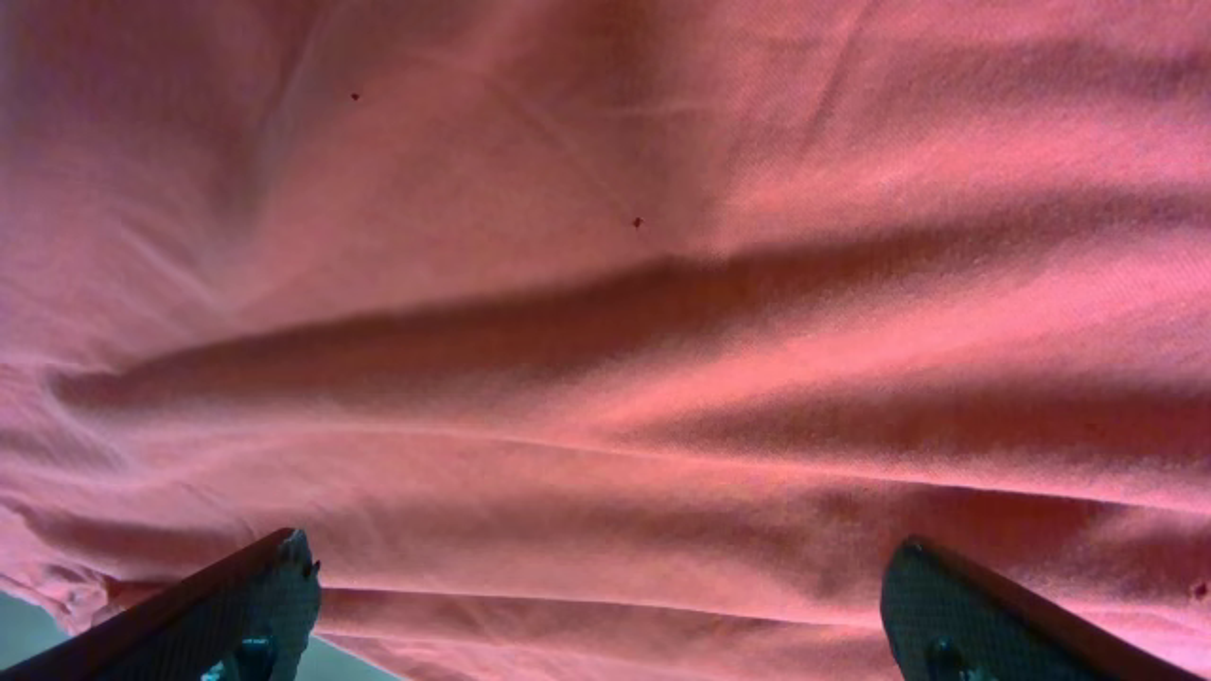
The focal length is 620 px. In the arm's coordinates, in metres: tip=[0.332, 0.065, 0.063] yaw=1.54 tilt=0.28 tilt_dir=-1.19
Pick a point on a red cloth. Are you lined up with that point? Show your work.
Red cloth: pixel (608, 428)
Spot straight below the gripper: (675, 334)
Offset right in the picture ≈ -0.018 m
Offset up in the picture ≈ -0.035 m
Picture right, in the arm's axes = (cos(yaw), sin(yaw)) = (cos(1.54), sin(1.54)) = (0.031, 1.000)
Picture up, in the arm's axes = (-sin(yaw), cos(yaw)) = (-1.000, 0.031)
Move = offset right × picture right + offset up × picture up = -0.018 × (0.031, 1.000) + (-0.035) × (-1.000, 0.031) = (0.034, -0.019) m
Target = tip + move = (0.332, 0.065) + (0.034, -0.019) = (0.366, 0.046) m
Length of the move = √(0.034² + (-0.019)²) = 0.039 m
Lined up (within 0.02 m)? 0.039 ≥ 0.02, so no
